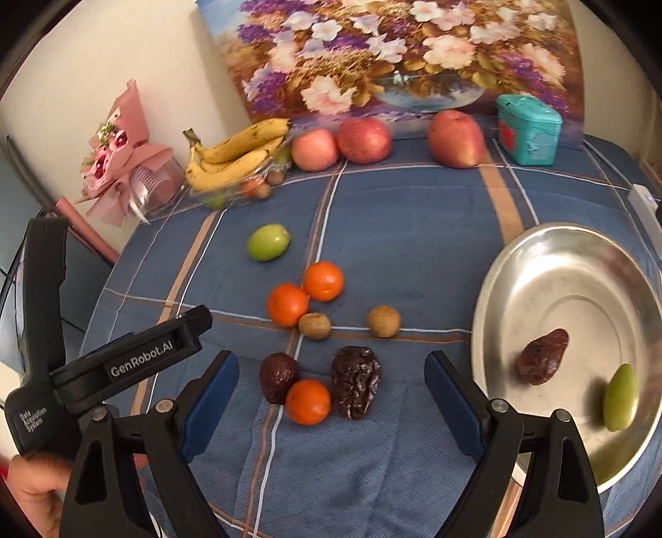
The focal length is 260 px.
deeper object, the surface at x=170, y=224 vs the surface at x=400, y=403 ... the surface at x=170, y=224
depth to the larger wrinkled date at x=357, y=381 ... 170mm
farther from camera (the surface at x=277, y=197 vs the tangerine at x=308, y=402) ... the surface at x=277, y=197
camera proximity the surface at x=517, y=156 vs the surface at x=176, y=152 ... the surface at x=517, y=156
